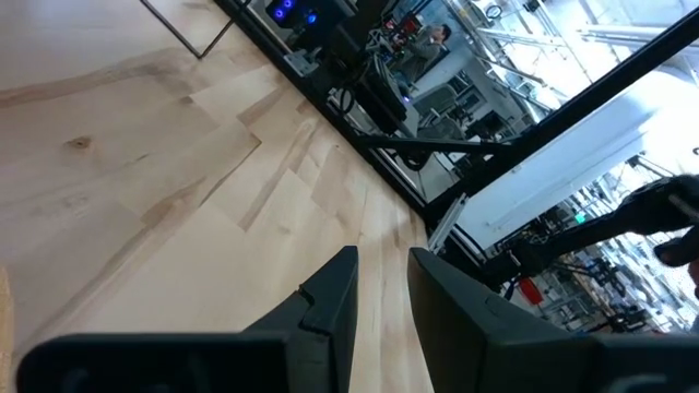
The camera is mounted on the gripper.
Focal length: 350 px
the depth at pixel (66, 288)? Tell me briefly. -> 18.2 cm or so.
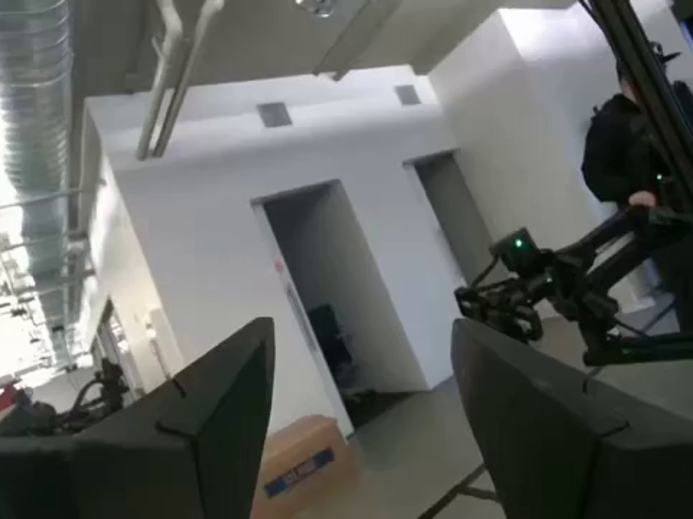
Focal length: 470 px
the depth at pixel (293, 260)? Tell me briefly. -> 433.8 cm or so.
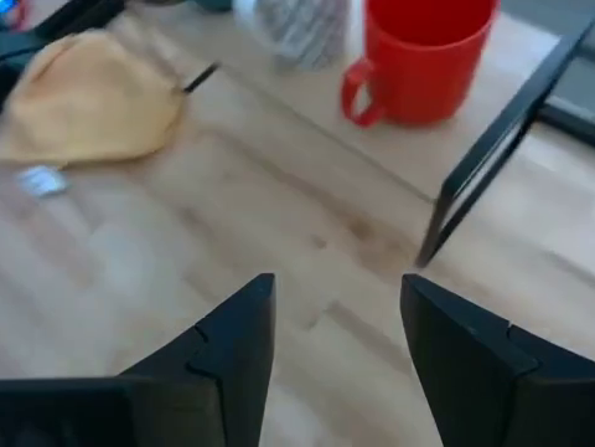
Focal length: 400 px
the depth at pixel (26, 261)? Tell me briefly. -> 50.2 cm or so.
